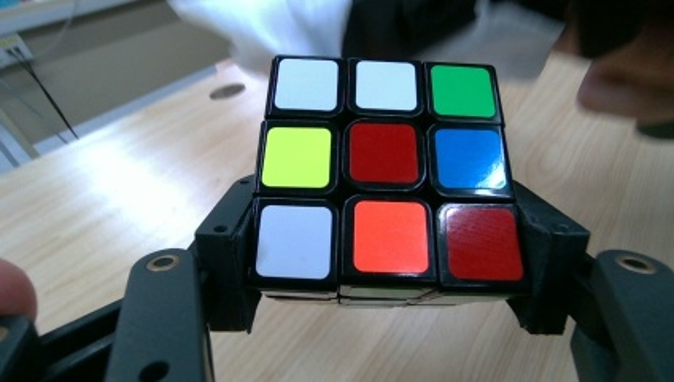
**Question:** Depth of the spot at 525,148 from the viewer (millimetres)?
**Answer:** 267 millimeters.

**Question:** Is the spot at 350,352 nearer the camera than the cube located at 385,174, or is it the reverse?
**Answer:** The cube located at 385,174.

**Question:** What distance separates the spot at 221,59 from the camera (millimetres)?
**Answer:** 1692 millimeters.

**Question:** Tell me if the spot at 536,320 is nearer to the camera than 40 millimeters.
**Answer:** Nope.

**Question:** Can you tell how far the spot at 169,38 is from the camera (millimetres)?
**Answer:** 1470 millimeters.

**Question:** From the camera, how far is the spot at 553,21 (millimetres)?
**Answer:** 103 millimeters.

**Question:** how far between the cube located at 385,174 and the spot at 525,148
In millimetres, please.
**Answer:** 231 millimeters.

**Question:** What is the distance between the camera and the spot at 296,285 (millimetres)?
**Answer:** 75 millimeters.

